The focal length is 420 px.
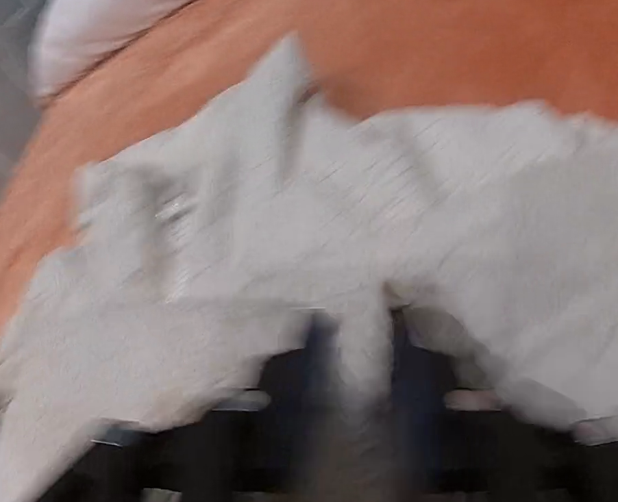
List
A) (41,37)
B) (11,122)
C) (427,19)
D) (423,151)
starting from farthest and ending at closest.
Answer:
(11,122) > (41,37) > (427,19) > (423,151)

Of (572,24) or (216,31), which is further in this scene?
(216,31)

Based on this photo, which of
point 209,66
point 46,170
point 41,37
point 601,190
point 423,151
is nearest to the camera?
point 601,190

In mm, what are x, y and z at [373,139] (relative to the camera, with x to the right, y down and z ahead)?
(29, -50, 187)

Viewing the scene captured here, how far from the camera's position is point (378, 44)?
268 mm

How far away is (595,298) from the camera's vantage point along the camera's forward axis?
10.0cm

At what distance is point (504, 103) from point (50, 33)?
1021 millimetres

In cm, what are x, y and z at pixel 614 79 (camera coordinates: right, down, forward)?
(14.7, -8.1, 15.5)

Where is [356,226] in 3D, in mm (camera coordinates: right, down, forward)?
(18, -10, 165)

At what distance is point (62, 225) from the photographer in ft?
1.323

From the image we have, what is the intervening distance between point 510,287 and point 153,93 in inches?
18.25

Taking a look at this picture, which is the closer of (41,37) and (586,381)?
(586,381)

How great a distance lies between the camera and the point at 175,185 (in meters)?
0.254

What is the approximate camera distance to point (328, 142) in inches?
7.90

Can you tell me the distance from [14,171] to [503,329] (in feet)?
3.083

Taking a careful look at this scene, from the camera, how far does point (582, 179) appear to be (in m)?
0.119

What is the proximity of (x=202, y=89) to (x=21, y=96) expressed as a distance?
5.168ft

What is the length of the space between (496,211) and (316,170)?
89 mm

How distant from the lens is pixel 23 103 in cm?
140.4

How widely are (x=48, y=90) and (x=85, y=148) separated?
0.574 m

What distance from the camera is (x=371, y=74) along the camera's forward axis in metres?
0.252

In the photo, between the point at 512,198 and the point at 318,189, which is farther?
the point at 318,189

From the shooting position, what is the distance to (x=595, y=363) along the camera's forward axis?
93mm
